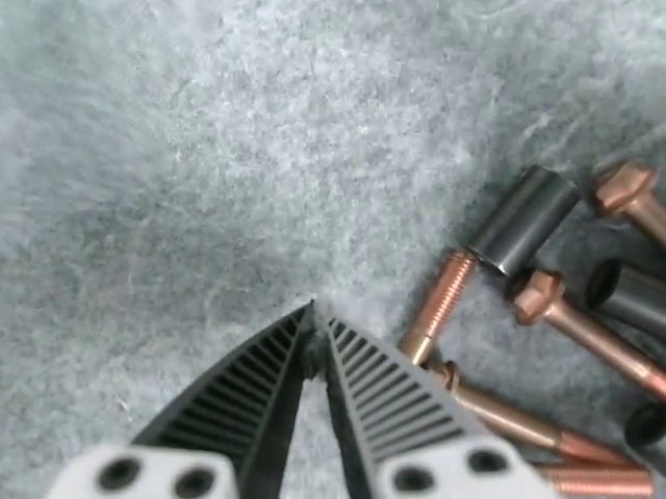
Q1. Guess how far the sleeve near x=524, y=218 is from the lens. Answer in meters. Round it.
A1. Approximately 0.14 m.

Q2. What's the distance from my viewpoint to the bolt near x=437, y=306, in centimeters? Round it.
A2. Approximately 15 cm.

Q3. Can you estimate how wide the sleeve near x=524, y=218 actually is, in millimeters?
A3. Around 17 mm across.

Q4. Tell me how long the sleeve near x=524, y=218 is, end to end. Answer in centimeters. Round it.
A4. It's about 3 cm long.

